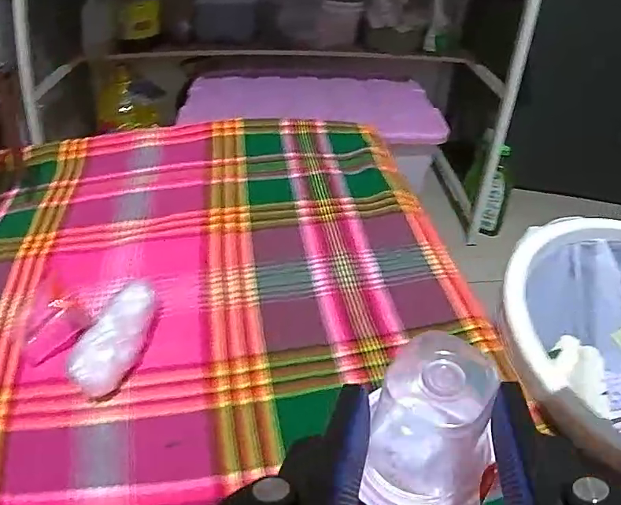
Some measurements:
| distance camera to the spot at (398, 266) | 11.8 inches |
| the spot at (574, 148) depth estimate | 49.8 inches |
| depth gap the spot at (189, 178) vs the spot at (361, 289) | 3.6 inches |
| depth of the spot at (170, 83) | 47.4 inches |
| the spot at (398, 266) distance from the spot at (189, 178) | 7.2 inches |
